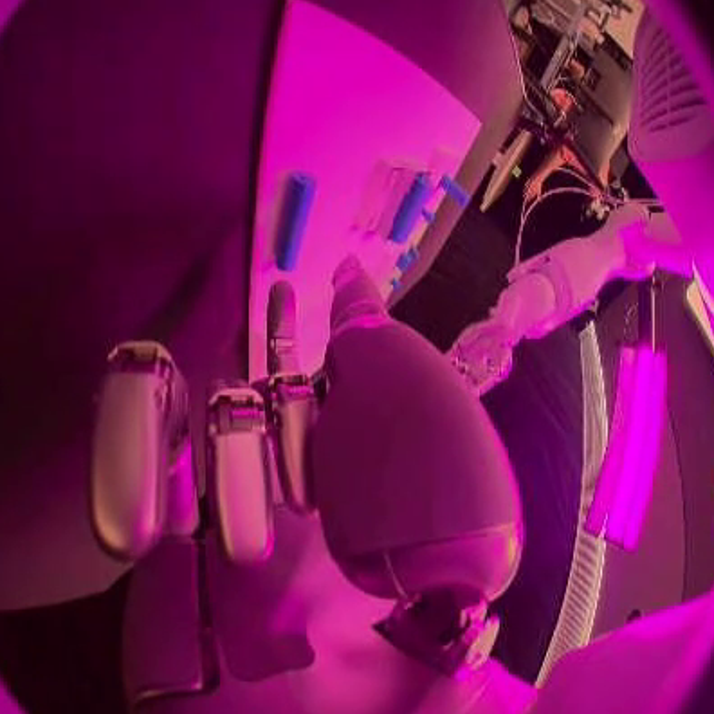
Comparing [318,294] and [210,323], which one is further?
[318,294]

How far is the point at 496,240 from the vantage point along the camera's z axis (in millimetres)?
1737

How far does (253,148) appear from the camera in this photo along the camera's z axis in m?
0.087

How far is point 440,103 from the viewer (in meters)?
0.177

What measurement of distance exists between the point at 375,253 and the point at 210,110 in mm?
247

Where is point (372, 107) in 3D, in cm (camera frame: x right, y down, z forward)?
(1.3, -12.6, 12.3)

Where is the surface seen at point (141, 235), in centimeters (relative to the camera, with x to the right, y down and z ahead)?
(-8.4, -3.9, 6.7)

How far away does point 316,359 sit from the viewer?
1.227 feet

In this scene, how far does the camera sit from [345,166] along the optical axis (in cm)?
14.5

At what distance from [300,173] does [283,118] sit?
32 mm

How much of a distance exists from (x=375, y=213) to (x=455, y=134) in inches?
6.70

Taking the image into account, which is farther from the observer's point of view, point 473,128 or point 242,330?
point 473,128

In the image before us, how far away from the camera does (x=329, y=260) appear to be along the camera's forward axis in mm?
212

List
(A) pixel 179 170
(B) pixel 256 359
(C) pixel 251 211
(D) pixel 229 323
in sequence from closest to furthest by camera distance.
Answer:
(A) pixel 179 170
(C) pixel 251 211
(D) pixel 229 323
(B) pixel 256 359

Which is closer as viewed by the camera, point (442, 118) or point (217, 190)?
point (217, 190)

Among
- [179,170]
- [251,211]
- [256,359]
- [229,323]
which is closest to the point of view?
[179,170]

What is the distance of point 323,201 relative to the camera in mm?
151

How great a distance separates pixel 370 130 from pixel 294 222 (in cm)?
8.0

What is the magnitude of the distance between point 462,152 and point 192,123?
38.7cm

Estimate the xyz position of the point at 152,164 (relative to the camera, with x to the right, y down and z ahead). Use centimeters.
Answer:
(-7.0, -5.5, 5.5)

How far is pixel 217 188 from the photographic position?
8.5 centimetres

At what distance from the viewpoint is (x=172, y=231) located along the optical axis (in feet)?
0.258

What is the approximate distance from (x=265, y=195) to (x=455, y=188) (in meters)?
0.272
